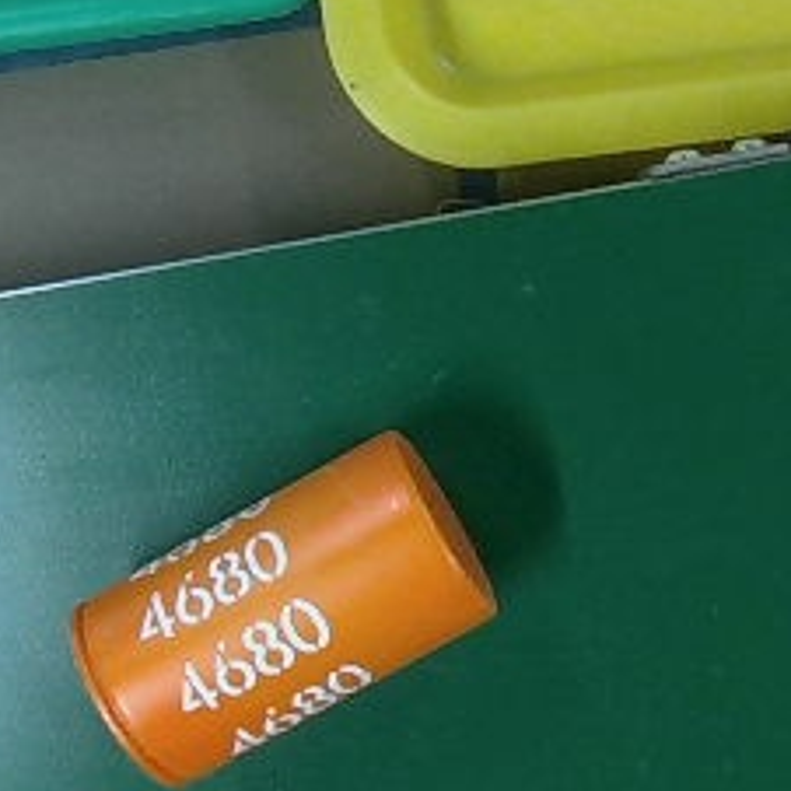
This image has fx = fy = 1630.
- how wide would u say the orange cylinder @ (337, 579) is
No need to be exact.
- Around 5 cm
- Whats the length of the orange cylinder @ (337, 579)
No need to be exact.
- Around 9 cm
